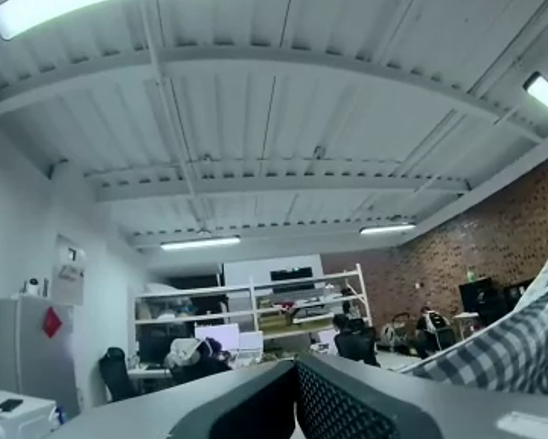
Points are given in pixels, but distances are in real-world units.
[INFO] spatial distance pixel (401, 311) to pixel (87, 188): 20 ft
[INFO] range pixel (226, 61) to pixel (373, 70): 3 ft
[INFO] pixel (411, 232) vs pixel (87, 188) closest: pixel (87, 188)
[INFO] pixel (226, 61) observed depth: 4 ft
